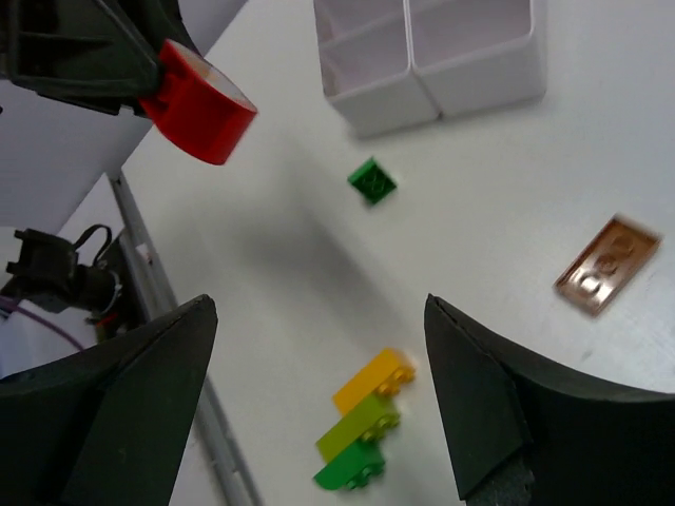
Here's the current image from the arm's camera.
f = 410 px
Input: In a per-half count of items, which half's total, left or right, does the brown lego at <619, 250> add to?
Output: Right.
Input: If a gradient fades the image to black at its bottom edge, which of the green brick at <373, 415> or the brown lego at <619, 250> would be dimmed more?
Output: The green brick.
Input: If this image were mirrored left-to-right, would the brown lego at <619, 250> then be to the right or left of the green lego at <360, 463>?
Output: Left.
Input: If you cropped rows off the bottom of the photo one at a time, which of the brown lego at <619, 250> or the green brick at <373, 415> would disappear first?
Output: The green brick.
